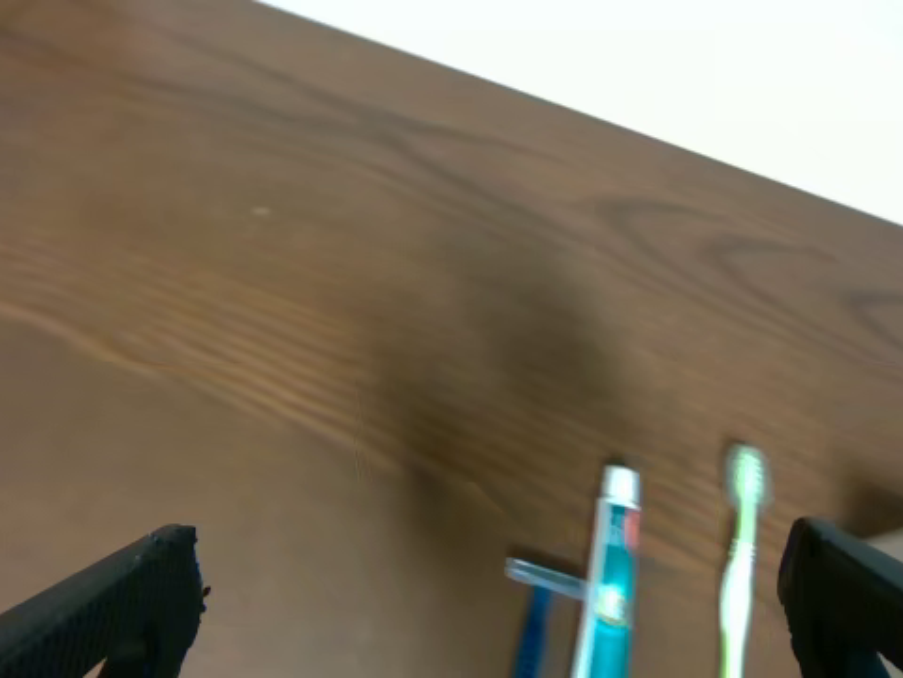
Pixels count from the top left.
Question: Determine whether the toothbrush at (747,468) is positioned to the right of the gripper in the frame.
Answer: Yes.

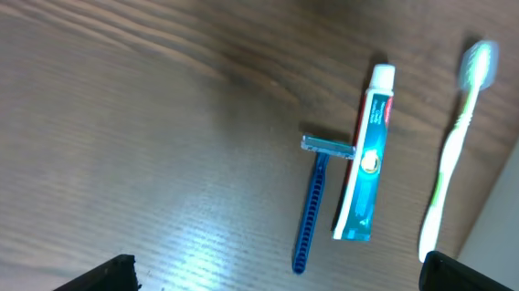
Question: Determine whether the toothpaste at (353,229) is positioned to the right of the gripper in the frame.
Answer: Yes.

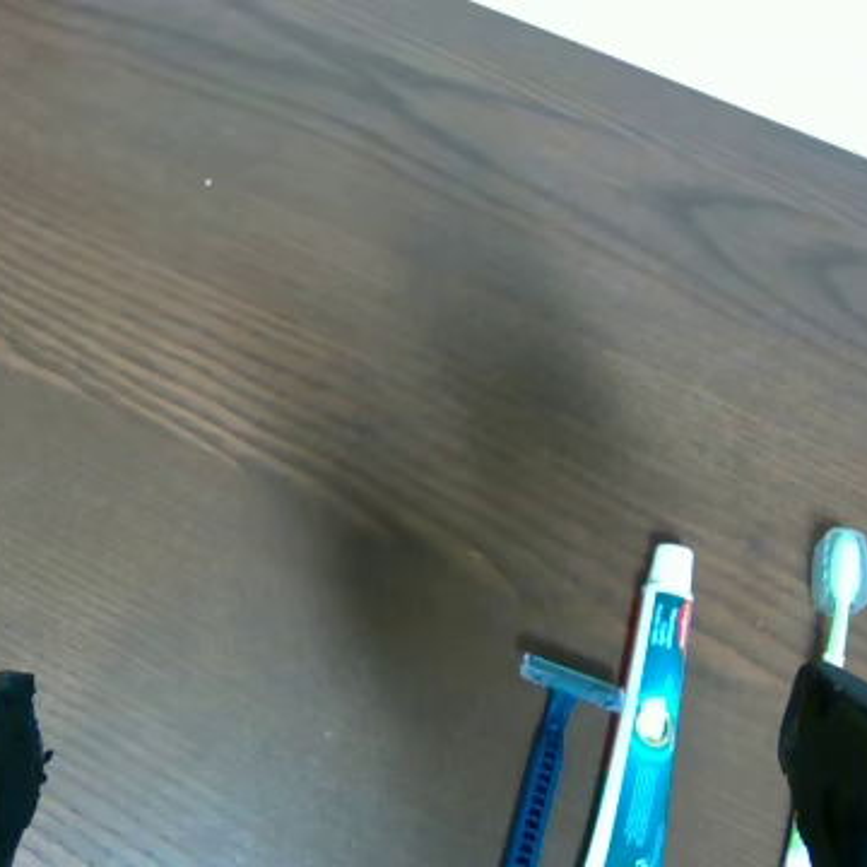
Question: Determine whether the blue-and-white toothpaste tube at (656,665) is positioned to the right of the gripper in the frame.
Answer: Yes.

